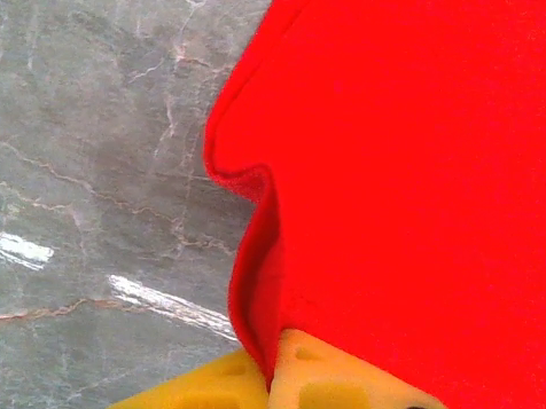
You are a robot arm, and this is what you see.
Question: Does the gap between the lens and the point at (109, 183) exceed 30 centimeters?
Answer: No

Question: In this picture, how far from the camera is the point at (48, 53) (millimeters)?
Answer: About 123 millimeters

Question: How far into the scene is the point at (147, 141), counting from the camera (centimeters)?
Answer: About 13.5 centimeters

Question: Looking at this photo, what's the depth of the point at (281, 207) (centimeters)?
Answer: About 13.8 centimeters

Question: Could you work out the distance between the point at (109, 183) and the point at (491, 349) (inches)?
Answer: About 5.6 inches

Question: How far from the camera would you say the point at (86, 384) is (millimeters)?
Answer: About 153 millimeters

